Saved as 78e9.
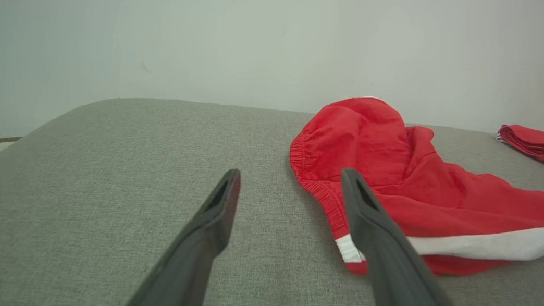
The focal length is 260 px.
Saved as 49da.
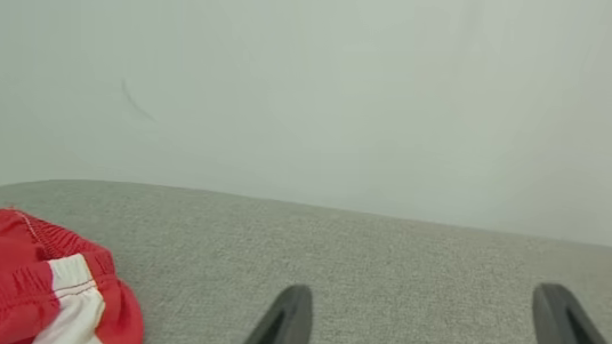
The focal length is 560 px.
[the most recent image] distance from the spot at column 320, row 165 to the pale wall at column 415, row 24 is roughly 15.5 cm
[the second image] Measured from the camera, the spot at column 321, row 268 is 30.1 cm away.
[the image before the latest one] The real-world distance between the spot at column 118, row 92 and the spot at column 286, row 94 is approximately 39.0 cm.
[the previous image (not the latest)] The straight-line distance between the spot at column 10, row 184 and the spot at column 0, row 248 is 8.6 cm.
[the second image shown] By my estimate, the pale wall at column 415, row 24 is 49.3 cm from the camera.
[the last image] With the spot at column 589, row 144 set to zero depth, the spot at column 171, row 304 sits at -22.9 cm.
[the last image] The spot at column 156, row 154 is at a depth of 57.2 cm.
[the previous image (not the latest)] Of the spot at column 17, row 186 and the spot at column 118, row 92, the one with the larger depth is the spot at column 118, row 92.
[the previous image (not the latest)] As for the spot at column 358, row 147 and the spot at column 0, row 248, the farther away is the spot at column 358, row 147.
